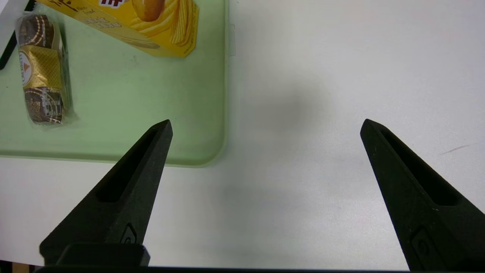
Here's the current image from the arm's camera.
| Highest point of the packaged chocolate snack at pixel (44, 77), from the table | 4.1 cm |
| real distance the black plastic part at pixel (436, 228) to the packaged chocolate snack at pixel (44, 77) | 33.5 cm |
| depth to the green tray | 27.3 cm |
